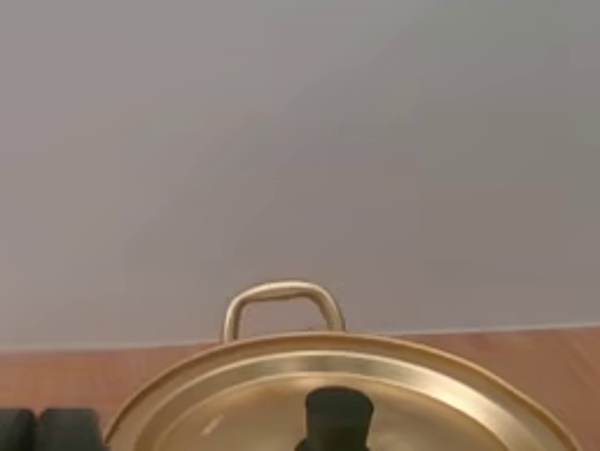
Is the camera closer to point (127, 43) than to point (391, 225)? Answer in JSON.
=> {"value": true}
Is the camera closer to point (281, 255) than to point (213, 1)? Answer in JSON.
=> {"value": false}
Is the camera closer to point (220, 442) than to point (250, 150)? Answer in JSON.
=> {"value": true}
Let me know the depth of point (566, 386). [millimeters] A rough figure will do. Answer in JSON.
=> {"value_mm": 506}
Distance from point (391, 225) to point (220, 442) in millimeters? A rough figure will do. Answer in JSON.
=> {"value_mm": 214}
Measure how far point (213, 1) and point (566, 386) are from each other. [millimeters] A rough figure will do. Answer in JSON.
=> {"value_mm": 272}
